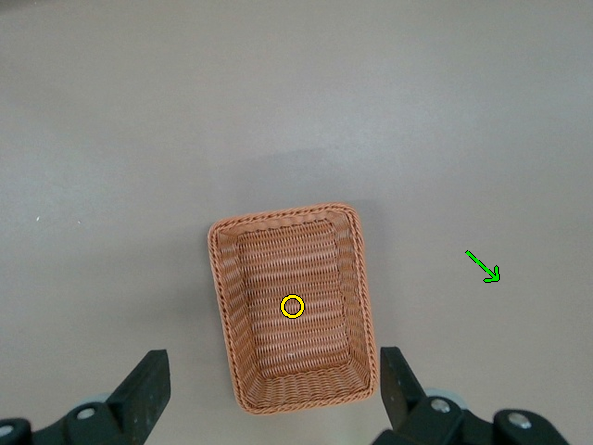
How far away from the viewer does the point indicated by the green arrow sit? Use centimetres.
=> roughly 63.3 centimeters
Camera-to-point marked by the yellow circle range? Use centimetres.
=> roughly 62.6 centimeters
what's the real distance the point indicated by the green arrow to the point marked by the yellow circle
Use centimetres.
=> roughly 36.6 centimeters
